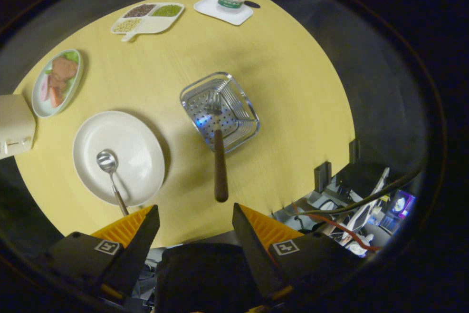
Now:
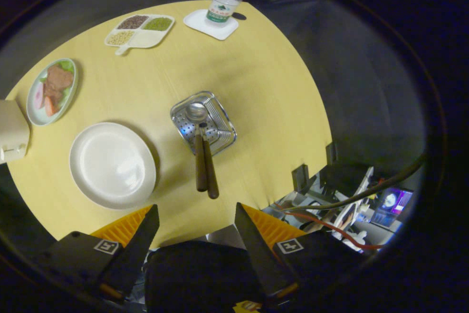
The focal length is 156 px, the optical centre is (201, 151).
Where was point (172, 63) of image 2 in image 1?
[183, 48]
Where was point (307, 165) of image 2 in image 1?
[331, 163]
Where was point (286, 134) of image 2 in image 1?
[309, 127]
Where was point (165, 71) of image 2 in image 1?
[176, 55]
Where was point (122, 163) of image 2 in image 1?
[128, 155]
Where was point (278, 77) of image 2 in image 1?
[299, 64]
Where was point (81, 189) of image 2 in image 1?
[85, 182]
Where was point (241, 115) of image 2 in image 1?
[262, 105]
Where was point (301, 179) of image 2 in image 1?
[323, 177]
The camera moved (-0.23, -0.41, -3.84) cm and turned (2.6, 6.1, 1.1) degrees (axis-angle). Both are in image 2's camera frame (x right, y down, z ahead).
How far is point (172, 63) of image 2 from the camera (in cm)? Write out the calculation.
Same point in image 1: (183, 48)
Lens distortion: too large to triangulate
Depth by eye ≈ 30.0 cm
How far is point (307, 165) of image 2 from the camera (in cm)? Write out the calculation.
Same point in image 1: (331, 163)
Lens distortion: too large to triangulate
Depth by eye ≈ 37.8 cm
